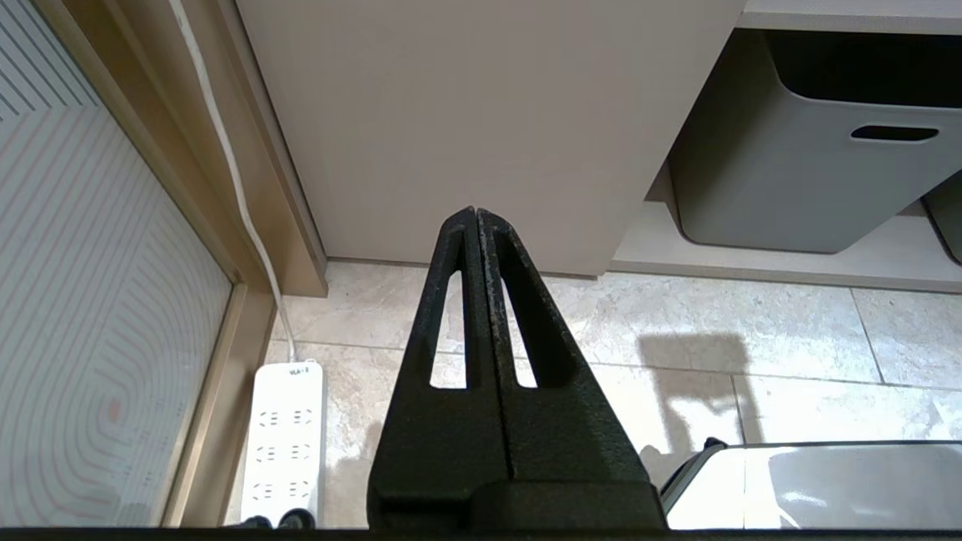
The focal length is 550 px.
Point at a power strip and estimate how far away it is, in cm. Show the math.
Position in the image: (283, 440)
Edge pixels: (247, 442), (324, 446)
Apparent size = √((324 - 247)² + (446 - 442)²) = 77 px
True size ≈ 9.7 cm
Depth = focal length · true size / apparent size = 550 · 9.7 / 77 = 69.3 cm
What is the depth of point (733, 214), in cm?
71.4
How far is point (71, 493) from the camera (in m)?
0.424
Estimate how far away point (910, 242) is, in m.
0.787
